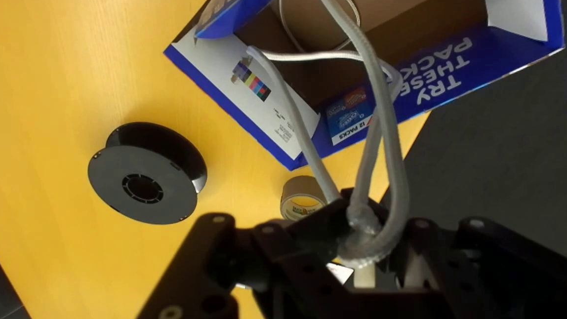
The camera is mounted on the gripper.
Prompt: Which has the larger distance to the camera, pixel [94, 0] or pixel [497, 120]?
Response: pixel [497, 120]

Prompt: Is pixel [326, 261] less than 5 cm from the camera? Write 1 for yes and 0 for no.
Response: 0

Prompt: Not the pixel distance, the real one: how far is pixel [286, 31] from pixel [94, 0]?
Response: ~27.6 cm

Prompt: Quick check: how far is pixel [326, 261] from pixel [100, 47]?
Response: ~58.1 cm

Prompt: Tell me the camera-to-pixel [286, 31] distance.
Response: ~48.8 cm

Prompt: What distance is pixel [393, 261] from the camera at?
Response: ~12.8 cm

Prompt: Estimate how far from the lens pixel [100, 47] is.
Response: ~55.7 cm

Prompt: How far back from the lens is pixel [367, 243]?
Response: ~12.8 cm

